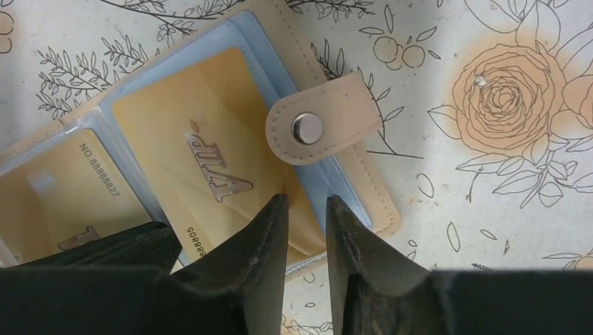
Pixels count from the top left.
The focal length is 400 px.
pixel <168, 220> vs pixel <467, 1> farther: pixel <168, 220>
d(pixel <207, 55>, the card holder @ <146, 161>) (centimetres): 4.8
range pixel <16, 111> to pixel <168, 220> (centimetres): 7.8
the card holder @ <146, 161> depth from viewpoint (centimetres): 15.5
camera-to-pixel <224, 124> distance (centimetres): 15.0
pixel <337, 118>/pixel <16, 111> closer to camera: pixel <337, 118>
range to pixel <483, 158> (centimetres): 14.9
